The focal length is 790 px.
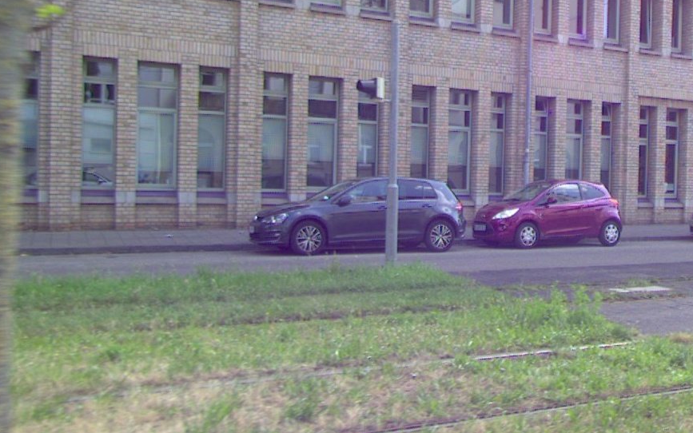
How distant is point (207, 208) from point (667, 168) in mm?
14173

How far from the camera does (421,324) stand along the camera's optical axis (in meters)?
7.57

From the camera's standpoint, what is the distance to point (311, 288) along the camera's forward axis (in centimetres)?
943

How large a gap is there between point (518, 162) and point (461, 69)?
2.95m

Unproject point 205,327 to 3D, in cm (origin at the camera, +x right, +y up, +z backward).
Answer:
(-118, -93, -734)

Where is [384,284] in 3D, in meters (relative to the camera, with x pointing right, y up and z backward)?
(0.48, -0.79, -9.65)

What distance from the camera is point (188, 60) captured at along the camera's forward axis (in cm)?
1863

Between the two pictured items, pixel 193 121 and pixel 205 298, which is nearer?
pixel 205 298

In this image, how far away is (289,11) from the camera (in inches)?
757

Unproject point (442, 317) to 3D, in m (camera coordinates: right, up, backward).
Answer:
(0.94, -0.94, -7.65)

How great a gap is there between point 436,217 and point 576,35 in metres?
9.34

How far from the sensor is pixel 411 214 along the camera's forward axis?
50.7 feet

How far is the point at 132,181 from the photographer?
61.7 feet

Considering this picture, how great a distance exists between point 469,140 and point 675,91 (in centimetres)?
735

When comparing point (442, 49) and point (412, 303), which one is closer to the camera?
point (412, 303)

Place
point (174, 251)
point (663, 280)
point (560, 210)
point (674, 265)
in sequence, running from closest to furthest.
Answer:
point (663, 280) < point (674, 265) < point (174, 251) < point (560, 210)

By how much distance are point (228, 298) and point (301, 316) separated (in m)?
1.23

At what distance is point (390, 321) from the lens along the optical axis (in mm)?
7547

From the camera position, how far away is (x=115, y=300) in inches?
339

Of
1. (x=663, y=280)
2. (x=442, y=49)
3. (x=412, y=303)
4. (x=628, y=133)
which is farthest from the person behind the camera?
(x=628, y=133)

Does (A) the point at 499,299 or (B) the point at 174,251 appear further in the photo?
(B) the point at 174,251

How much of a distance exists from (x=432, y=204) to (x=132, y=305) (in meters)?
8.13

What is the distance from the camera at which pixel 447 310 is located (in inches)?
315
